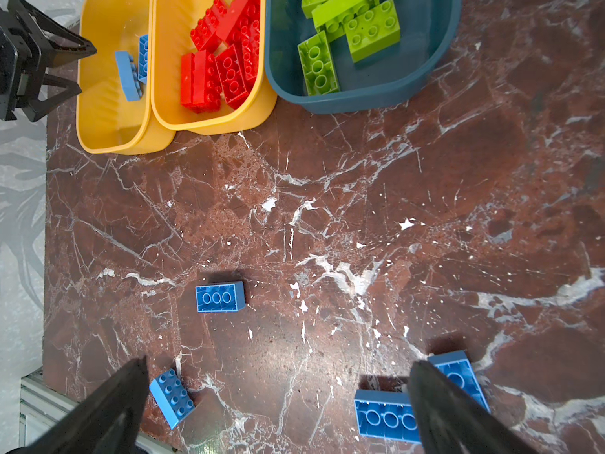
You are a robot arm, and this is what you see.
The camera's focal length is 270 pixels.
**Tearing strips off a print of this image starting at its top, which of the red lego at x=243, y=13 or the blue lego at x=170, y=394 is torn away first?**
the red lego

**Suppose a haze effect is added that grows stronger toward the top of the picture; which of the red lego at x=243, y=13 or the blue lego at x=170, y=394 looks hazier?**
the red lego

